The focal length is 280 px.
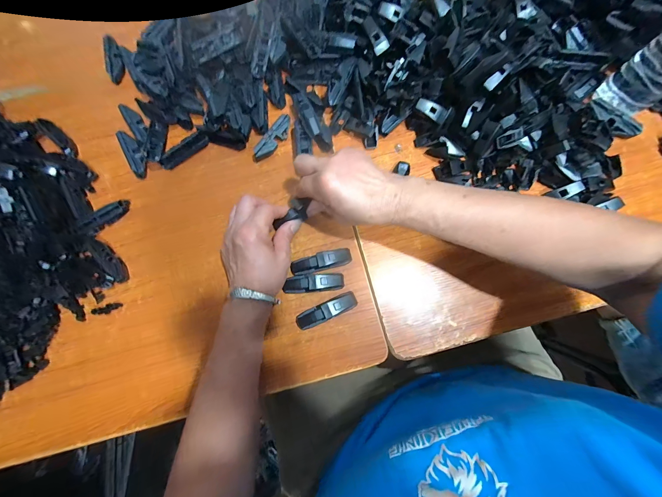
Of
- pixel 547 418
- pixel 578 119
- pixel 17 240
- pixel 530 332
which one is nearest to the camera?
pixel 547 418

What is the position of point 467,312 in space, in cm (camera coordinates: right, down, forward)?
(16.7, 7.9, 34.2)

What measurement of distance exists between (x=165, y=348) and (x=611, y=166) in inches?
24.54

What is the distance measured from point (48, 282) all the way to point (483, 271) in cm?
53.7

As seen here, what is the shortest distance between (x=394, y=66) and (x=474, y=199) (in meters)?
0.208

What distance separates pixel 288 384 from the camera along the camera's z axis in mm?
338

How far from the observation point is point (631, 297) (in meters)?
0.226

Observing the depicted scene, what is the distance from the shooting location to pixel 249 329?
0.292m

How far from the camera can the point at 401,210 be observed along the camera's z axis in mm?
280

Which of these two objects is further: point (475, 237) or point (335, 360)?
point (335, 360)

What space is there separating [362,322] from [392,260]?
0.087m

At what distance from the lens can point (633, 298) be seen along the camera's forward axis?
0.737 ft

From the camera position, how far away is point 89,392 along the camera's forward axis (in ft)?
1.135

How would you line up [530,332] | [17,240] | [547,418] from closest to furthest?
[547,418]
[17,240]
[530,332]

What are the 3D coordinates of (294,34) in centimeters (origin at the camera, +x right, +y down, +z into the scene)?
(-4.8, -28.5, 37.2)

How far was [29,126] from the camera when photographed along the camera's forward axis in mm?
391

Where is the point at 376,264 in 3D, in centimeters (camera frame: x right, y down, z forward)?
(5.9, 2.0, 35.8)

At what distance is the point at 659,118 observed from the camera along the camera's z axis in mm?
389

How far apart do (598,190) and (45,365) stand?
732 millimetres

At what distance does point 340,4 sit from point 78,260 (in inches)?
19.66

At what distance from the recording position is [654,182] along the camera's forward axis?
374 mm

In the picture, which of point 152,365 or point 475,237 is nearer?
point 475,237

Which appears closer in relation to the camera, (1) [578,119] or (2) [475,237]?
(2) [475,237]
